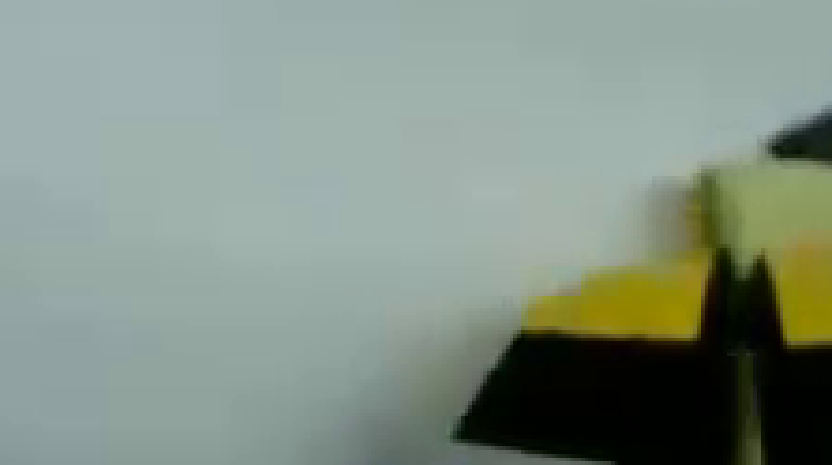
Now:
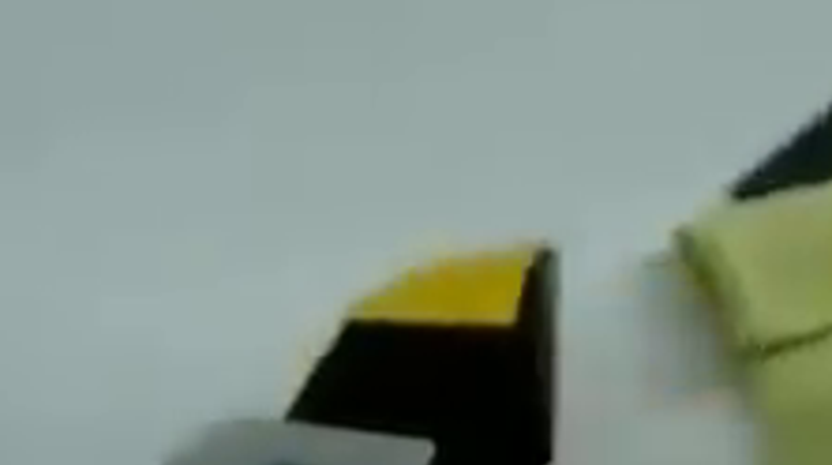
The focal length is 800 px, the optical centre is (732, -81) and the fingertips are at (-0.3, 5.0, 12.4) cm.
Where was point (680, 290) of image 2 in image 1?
[689, 236]
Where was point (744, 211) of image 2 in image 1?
[775, 171]
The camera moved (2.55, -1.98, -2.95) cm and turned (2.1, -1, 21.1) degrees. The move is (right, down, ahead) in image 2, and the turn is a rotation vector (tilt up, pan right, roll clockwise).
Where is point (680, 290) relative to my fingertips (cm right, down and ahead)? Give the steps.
Match in image 1: (689, 236)
Lens distortion: significant, but it mostly cancels in the depth
Corrected for the turn = (689, 236) rotated by (-2.1, 1, -21.1) degrees = (826, 262)
Shift in x = 826 - 680 = 146 px
Pixels from centre = 826 - 732 = 94 px
Depth = (focal length × move right - pixels from centre × move ahead) / shift = (800 × 2.55 - 94 × (-2.95)) / 146 = (2040 - (-277.3)) / 146 = 2317.3 / 146 = 15.9 cm
Right of the camera ≈ -1.1 cm
Down from the camera ≈ 8.0 cm
Offset = (right, down, depth) - fingertips = (-1.1, 8.0, 15.9) - (-0.3, 5.0, 12.4) = (-0.8, 3.0, 3.5) cm
If I closed now, would that point be between the fingertips? no
